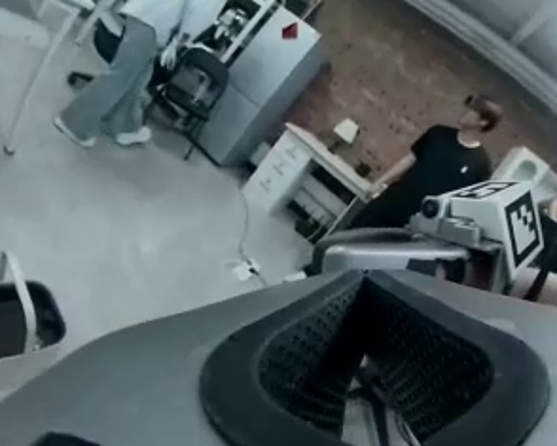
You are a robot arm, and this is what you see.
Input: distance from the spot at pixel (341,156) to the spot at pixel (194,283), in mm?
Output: 1883
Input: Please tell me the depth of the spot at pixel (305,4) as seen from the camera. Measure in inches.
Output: 95.5
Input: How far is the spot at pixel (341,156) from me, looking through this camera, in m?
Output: 2.747
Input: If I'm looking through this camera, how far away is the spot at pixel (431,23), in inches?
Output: 81.8
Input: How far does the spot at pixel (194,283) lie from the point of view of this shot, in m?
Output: 1.487
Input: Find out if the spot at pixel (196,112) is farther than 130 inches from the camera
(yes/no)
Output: No
